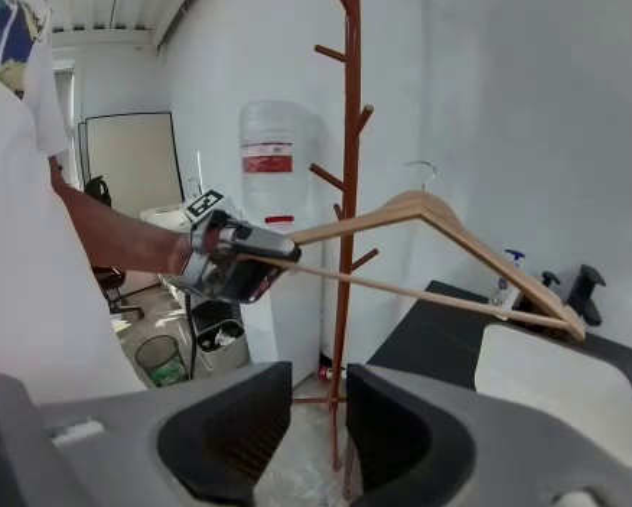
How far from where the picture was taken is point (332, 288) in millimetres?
984

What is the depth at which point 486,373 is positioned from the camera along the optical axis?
0.318 metres

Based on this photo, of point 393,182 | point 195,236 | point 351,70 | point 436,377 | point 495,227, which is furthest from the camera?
point 393,182

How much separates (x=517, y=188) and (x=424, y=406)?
632 mm

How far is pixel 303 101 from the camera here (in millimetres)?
782

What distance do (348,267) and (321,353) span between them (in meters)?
0.831

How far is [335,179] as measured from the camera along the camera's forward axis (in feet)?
1.548

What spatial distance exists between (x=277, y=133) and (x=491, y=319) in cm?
84.6

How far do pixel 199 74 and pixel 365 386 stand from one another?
2.194m

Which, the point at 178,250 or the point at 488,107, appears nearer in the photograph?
the point at 178,250

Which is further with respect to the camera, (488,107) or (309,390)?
(309,390)

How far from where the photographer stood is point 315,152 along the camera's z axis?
2.673 feet

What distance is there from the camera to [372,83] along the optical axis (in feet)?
1.893

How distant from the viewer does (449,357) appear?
36.7 centimetres

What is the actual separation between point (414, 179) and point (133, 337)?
2.032 metres

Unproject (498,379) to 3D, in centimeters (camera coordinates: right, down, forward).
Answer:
(34.1, 23.5, 30.0)

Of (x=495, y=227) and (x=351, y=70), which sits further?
(x=495, y=227)

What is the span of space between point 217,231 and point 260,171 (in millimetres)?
510

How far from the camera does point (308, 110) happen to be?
2.409 feet

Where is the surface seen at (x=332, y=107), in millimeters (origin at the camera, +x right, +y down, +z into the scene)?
(59, -531, 704)

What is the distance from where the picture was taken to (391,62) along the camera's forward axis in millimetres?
515

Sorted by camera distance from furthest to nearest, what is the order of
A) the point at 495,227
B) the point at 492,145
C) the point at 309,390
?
the point at 309,390, the point at 495,227, the point at 492,145

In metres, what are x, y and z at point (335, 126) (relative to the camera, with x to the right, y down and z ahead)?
(0.070, -0.460, 0.721)
